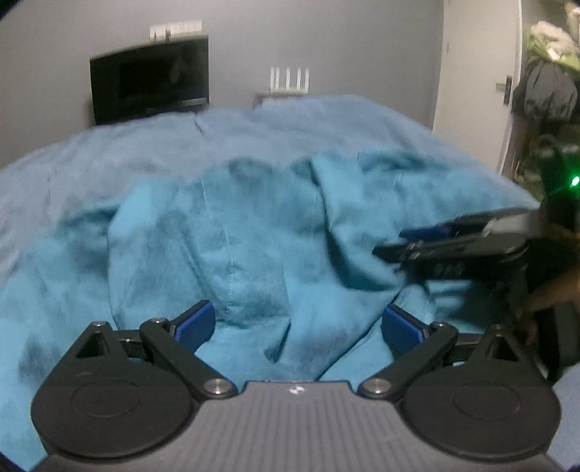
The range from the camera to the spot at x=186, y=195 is 21.5 centimetres.
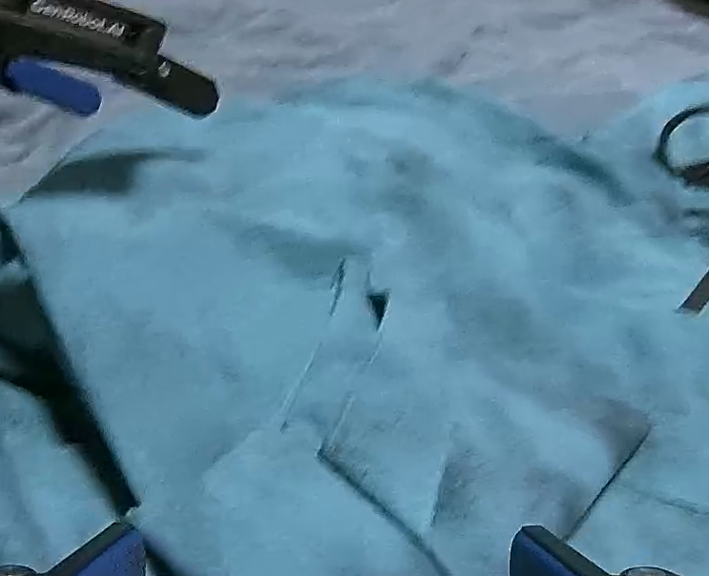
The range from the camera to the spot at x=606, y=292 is 39.0 centimetres.
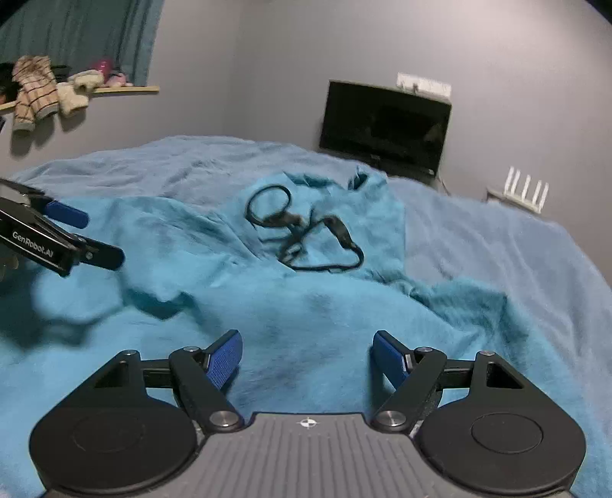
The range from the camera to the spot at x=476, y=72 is 133.3 centimetres.
